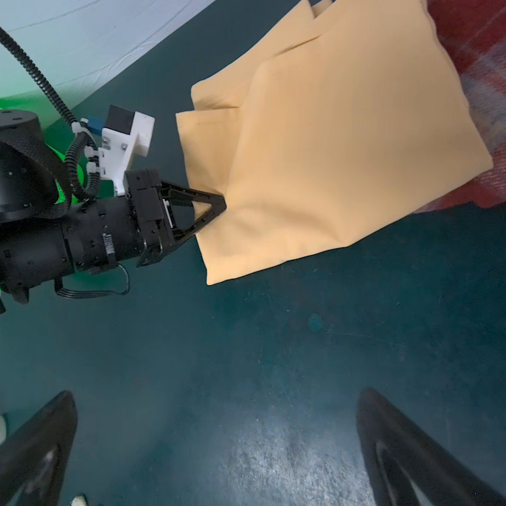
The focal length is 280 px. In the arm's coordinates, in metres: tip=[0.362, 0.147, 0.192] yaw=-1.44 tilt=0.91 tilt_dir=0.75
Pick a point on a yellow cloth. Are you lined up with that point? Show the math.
Yellow cloth: at (331, 144)
Going straight down, the gripper lands at: (340, 351)
Offset right in the picture ≈ 0.018 m (as if seen from straight overhead; perspective puts the point's pixel left of the landing spot)
Offset up in the picture ≈ 0.150 m
Picture right, in the arm's axes = (cos(yaw), sin(yaw)) = (cos(-1.44), sin(-1.44)) = (0.130, -0.991)
Picture up, in the arm's axes = (-sin(yaw), cos(yaw)) = (0.991, 0.130)
Move = offset right × picture right + offset up × picture up = 0.018 × (0.130, -0.991) + 0.150 × (0.991, 0.130) = (0.151, 0.002) m
New position = tip + move = (0.362, 0.147) + (0.151, 0.002) = (0.513, 0.149) m
Length of the move = √(0.151² + 0.002²) = 0.151 m
Lined up (within 0.02 m)? 0.151 ≥ 0.02, so no
